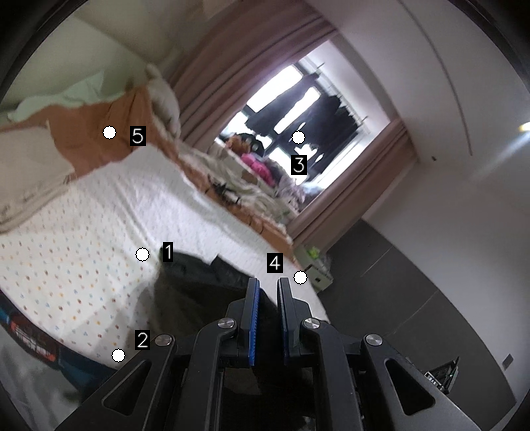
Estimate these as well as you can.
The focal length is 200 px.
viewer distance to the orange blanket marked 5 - 25.2 inches.
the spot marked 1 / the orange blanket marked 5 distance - 26.0 inches.
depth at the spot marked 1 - 18.0 inches.
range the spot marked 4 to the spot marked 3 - 63.0 inches.
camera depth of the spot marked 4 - 49.6 inches.
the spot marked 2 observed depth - 8.7 inches.
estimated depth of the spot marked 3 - 83.0 inches.
